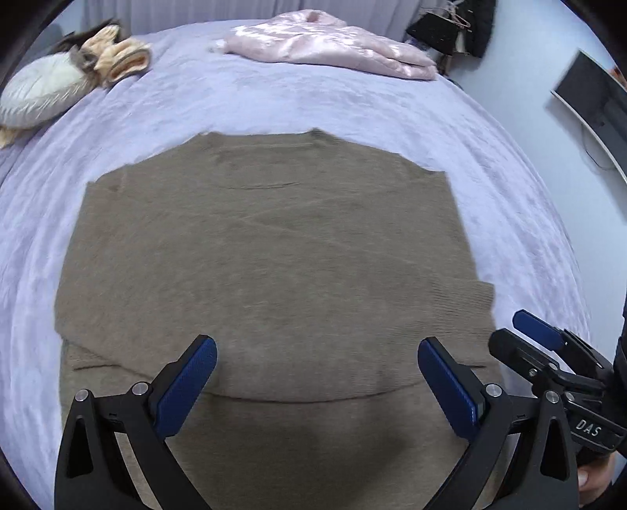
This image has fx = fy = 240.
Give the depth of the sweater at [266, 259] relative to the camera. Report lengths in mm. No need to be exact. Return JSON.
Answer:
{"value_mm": 183}
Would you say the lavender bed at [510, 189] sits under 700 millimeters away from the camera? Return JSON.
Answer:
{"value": true}
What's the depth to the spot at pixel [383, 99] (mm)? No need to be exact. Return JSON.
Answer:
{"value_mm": 350}
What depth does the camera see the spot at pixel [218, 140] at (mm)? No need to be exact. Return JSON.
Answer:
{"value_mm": 234}
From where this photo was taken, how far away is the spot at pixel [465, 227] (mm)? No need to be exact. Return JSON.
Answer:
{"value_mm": 251}
